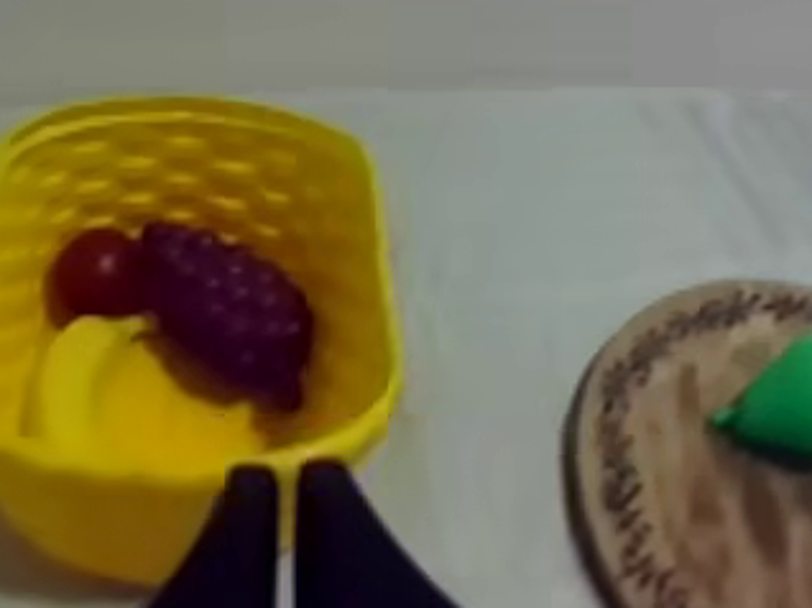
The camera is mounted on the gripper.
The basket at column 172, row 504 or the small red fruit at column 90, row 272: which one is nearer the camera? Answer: the basket
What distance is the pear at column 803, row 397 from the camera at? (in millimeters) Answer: 462mm
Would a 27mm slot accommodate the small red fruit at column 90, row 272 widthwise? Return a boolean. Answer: false
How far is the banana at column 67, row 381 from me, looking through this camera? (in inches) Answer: 18.4in
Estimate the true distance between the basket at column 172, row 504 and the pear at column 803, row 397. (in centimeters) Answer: 33.7cm
